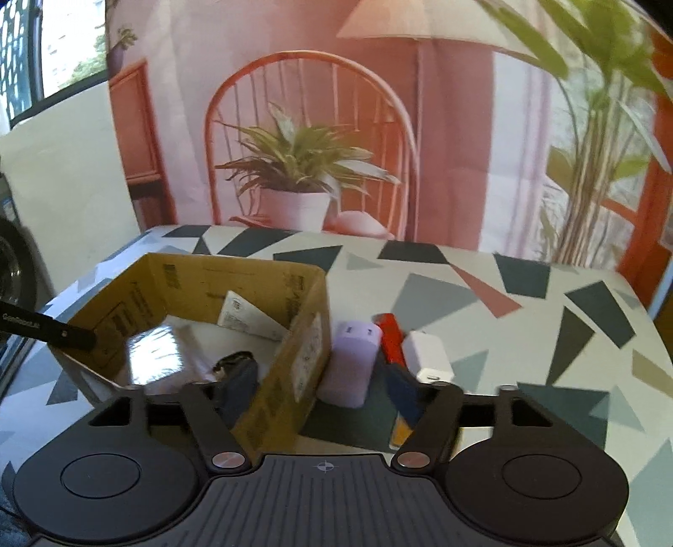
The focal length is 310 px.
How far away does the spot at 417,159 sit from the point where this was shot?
It's roughly 44.3 cm from the lens.
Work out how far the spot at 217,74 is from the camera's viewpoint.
Somewhere near 46.2 cm.
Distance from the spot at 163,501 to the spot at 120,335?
Roughly 29.8 cm in a straight line.
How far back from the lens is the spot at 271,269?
Depth: 26.7 cm.
